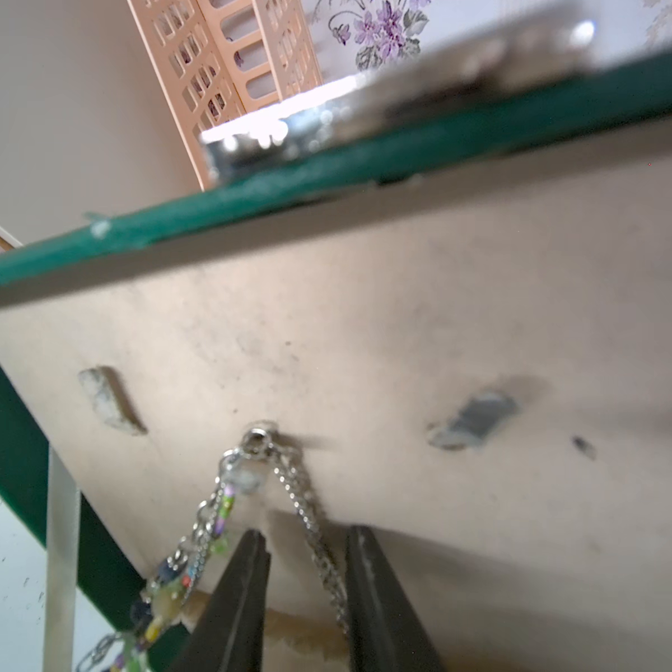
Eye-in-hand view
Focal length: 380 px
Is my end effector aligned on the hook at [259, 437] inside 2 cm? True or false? false
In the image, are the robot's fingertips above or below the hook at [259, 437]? Below.
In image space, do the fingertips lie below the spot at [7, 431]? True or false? True.
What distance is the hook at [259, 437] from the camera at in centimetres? Approximately 8.4 cm.
